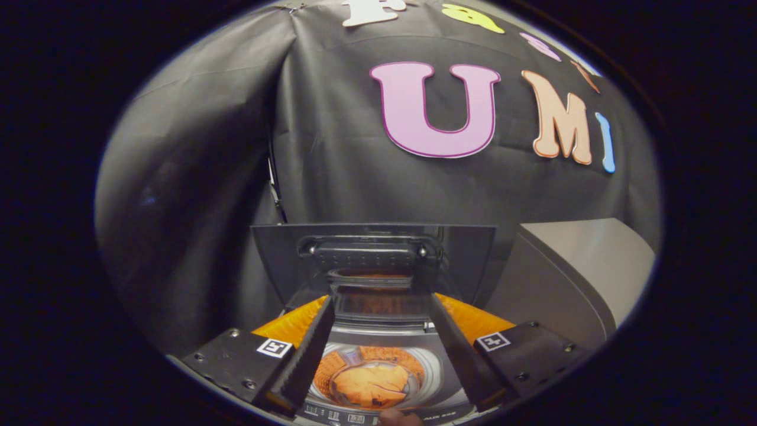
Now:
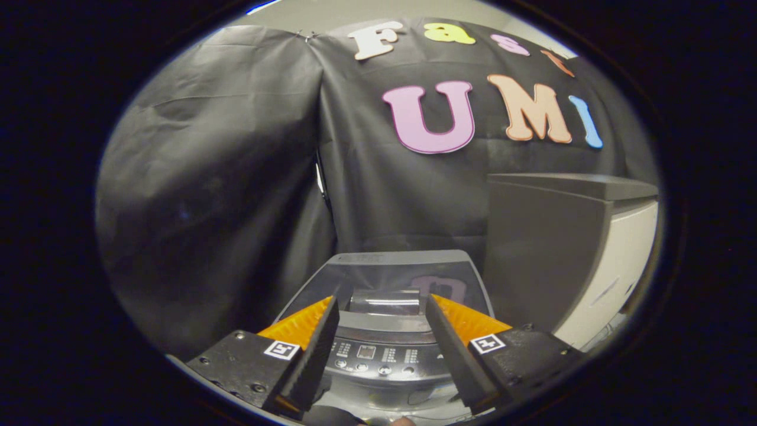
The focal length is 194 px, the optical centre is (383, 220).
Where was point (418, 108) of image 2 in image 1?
[421, 92]
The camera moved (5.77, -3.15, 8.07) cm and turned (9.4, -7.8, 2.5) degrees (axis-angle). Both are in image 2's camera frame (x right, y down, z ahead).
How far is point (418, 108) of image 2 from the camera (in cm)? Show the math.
Match in image 1: (421, 92)
Lens distortion: too large to triangulate
Depth ≈ 39.3 cm
